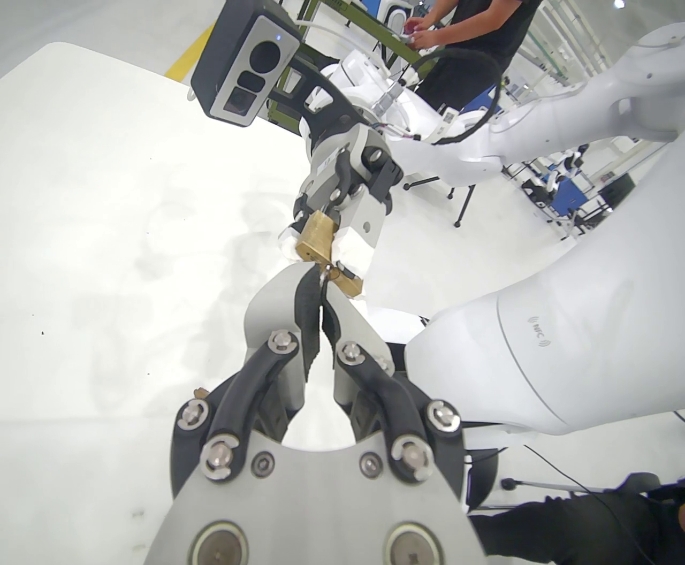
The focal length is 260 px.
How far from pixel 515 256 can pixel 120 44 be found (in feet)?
13.802

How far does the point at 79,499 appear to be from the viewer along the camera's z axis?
0.173 meters

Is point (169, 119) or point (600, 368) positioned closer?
point (600, 368)

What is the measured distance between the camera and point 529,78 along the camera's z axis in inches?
148.85

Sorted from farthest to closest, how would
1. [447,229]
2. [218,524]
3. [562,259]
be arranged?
[447,229]
[562,259]
[218,524]

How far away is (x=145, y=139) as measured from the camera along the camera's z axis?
375mm

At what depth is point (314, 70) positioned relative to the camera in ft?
0.581

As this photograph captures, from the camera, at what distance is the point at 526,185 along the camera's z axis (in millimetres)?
4672

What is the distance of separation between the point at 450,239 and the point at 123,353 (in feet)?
8.382

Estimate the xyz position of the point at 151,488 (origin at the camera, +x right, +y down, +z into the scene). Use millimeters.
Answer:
(-144, 169, 200)

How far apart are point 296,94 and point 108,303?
26.5 centimetres

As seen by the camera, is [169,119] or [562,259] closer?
[562,259]

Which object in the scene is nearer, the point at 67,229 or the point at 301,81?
the point at 301,81

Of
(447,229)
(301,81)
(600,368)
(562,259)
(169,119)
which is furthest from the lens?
(447,229)

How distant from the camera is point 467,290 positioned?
6.689 feet

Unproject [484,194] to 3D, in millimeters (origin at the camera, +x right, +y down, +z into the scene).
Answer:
(2416, -1377, 3758)

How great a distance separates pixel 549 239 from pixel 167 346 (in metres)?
5.672

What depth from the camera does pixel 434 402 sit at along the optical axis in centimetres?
7.4

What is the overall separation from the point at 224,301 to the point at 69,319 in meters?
0.148

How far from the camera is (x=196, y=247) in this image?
333 millimetres

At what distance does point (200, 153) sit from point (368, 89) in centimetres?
31.2

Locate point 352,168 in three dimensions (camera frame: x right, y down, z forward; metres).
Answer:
(0.017, -0.071, 0.153)

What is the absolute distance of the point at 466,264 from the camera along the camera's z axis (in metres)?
2.260
